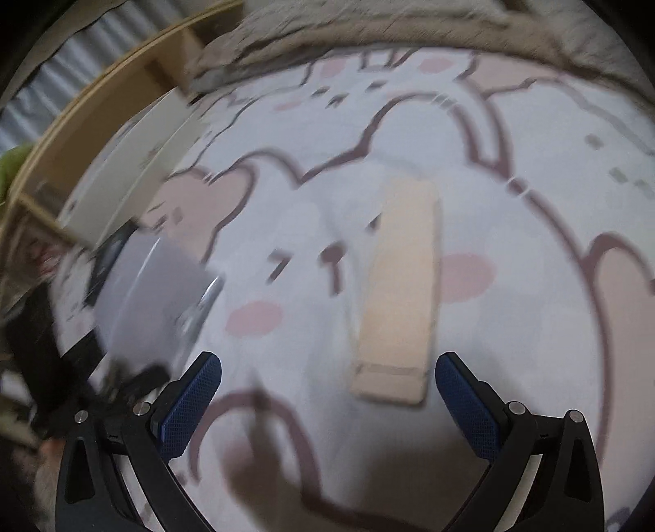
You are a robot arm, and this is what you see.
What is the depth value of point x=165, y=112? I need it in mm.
About 294 millimeters.
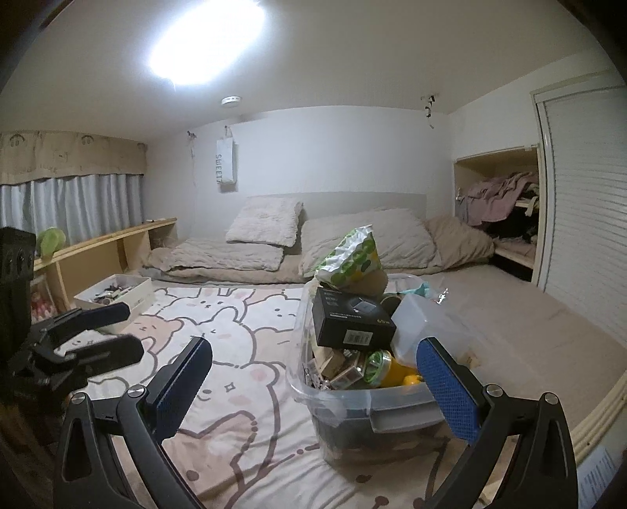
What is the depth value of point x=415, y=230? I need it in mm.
About 1150 millimeters.
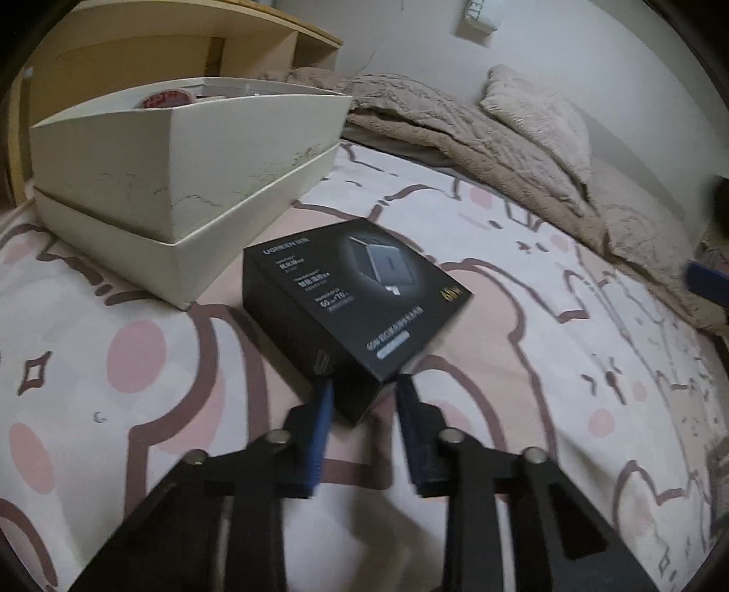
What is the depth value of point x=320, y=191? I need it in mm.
About 300 millimeters.
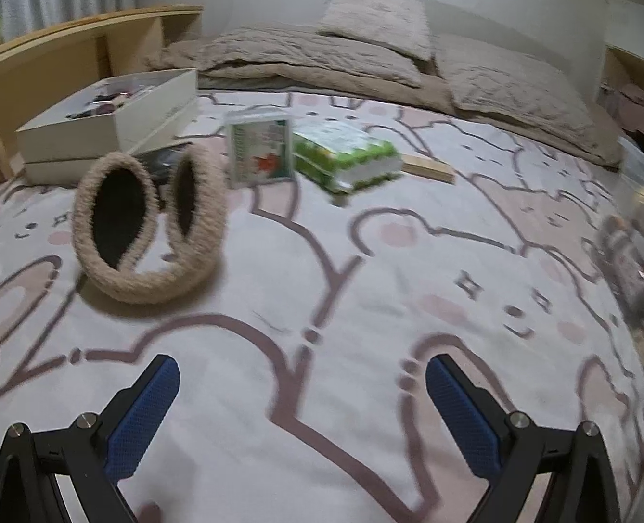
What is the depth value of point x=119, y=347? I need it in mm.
About 181 millimeters.
